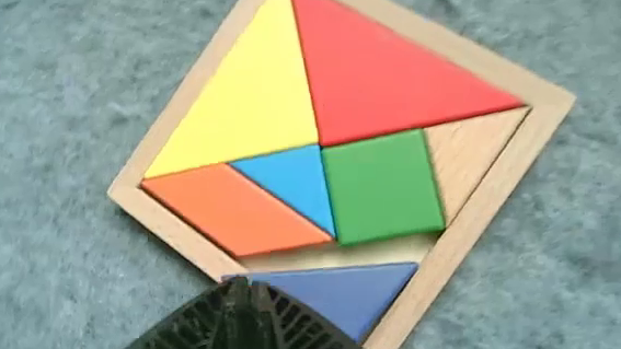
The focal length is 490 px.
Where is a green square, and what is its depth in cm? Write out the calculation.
Location: (380, 186)
Opposite edges: (330, 199), (435, 178)
Size in the image = √((435 - 330)² + (199 - 178)²) = 107 px
True size ≈ 3.5 cm
Distance from the camera = focal length × true size / size in the image = 490 × 3.5 / 107 = 16.0 cm
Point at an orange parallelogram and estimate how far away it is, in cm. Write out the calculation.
Location: (232, 208)
Opposite edges: (213, 242), (254, 184)
Size in the image = √((254 - 213)² + (242 - 184)²) = 71 px
True size ≈ 2.5 cm
Distance from the camera = focal length × true size / size in the image = 490 × 2.5 / 71 = 17.3 cm
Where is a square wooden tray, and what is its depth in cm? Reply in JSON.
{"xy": [544, 116], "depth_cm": 16.0}
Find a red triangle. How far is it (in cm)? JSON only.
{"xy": [380, 72], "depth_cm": 17.3}
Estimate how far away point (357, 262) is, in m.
0.172
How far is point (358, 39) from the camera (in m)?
0.176
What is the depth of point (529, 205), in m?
0.164
